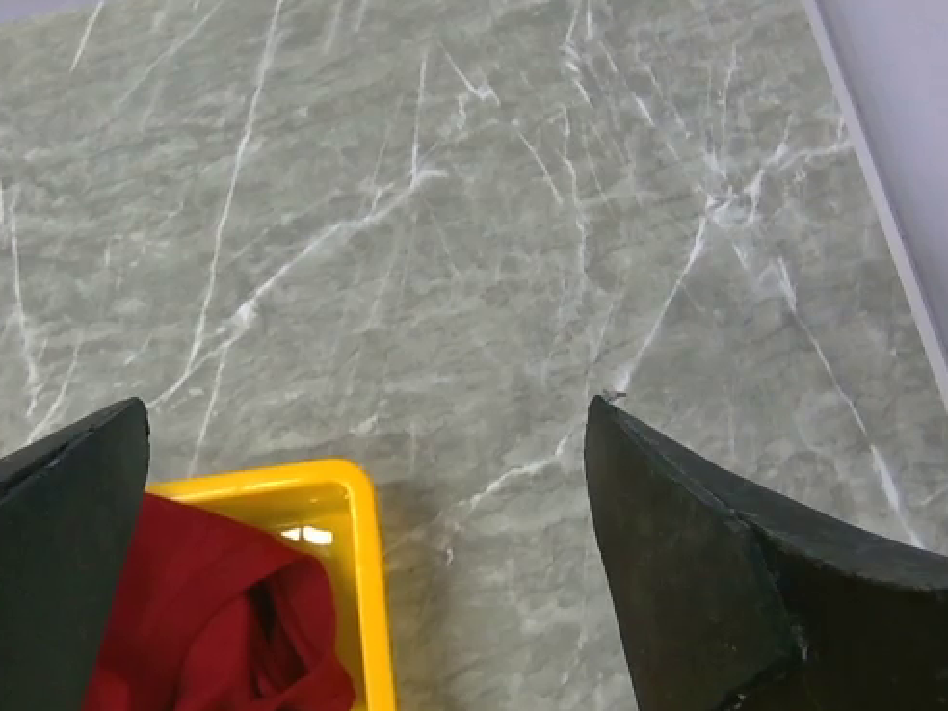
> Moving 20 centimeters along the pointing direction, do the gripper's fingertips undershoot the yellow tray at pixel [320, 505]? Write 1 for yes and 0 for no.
0
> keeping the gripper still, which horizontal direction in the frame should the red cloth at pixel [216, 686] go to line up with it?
right
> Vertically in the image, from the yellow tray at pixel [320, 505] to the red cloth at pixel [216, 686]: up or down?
down
